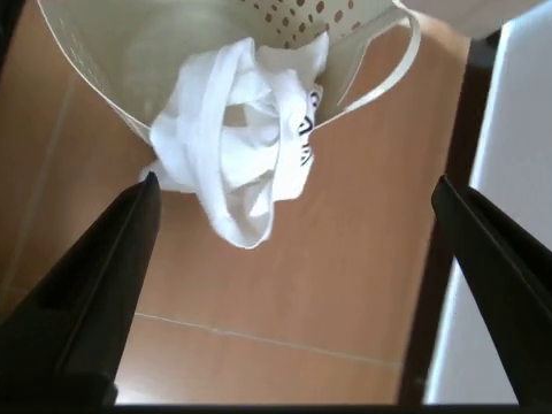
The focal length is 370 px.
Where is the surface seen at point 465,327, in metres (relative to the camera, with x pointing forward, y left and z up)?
(0.719, -0.361, -0.229)

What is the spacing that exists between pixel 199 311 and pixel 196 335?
0.145 feet

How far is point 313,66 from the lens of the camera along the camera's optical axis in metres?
0.53

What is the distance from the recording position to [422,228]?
823 mm

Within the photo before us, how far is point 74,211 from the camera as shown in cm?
66.2

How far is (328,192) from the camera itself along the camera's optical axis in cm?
77.2

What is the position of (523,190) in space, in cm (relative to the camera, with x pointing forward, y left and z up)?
(67.0, -44.1, 3.0)

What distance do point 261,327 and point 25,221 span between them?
0.46 metres

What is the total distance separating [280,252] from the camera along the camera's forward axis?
0.74m

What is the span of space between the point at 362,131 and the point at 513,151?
0.29 m

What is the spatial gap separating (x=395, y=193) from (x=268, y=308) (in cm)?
36.2

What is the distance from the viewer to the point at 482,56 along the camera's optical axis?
85.3 cm

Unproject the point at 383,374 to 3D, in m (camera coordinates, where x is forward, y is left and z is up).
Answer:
(0.776, -0.222, -0.345)

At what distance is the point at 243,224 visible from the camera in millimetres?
435

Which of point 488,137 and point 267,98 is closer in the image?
point 267,98

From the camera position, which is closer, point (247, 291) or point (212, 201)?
point (212, 201)

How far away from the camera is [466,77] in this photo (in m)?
0.88

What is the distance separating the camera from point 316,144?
76.6 cm

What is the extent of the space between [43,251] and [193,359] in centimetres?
32.8

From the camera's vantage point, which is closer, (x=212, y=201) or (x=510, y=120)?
(x=212, y=201)
